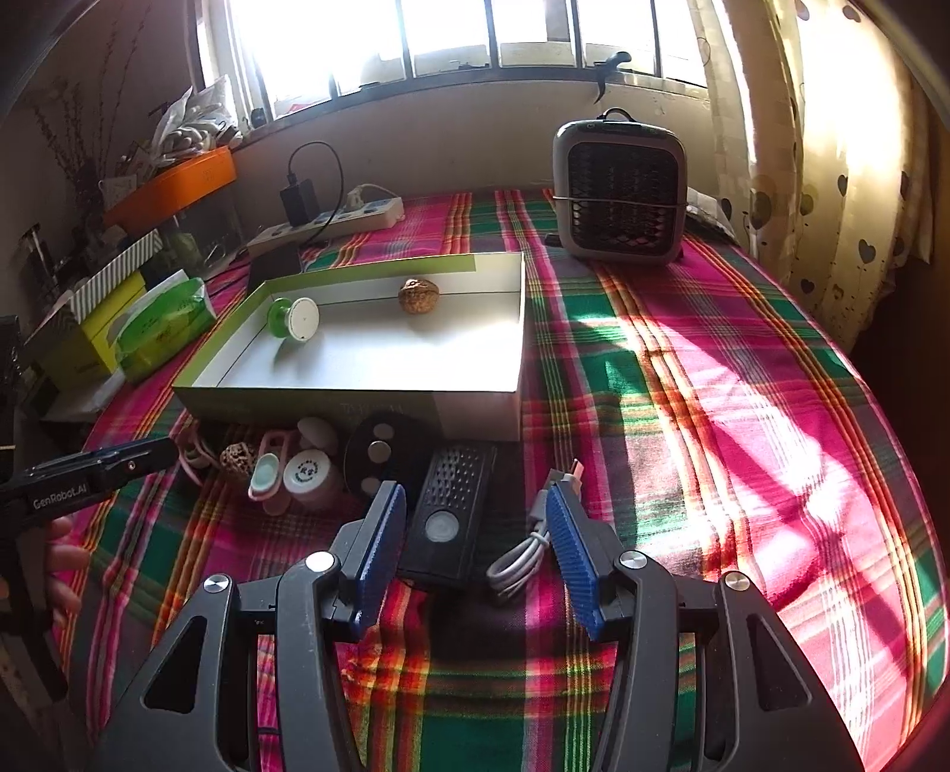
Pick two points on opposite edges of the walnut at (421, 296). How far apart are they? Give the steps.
Physical size ~ 3.0 cm
Edge pixels: (398, 296), (439, 296)
Size in pixels = 439 - 398 = 41 px
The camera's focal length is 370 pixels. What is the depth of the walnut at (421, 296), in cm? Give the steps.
Distance = focal length * physical size / size in pixels = 370 * 3.0 / 41 = 27.1 cm
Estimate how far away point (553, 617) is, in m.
0.12
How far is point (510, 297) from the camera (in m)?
0.27
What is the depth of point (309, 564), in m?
0.07
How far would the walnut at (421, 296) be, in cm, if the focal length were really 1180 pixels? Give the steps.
Distance = focal length * physical size / size in pixels = 1180 * 3.0 / 41 = 86.3 cm
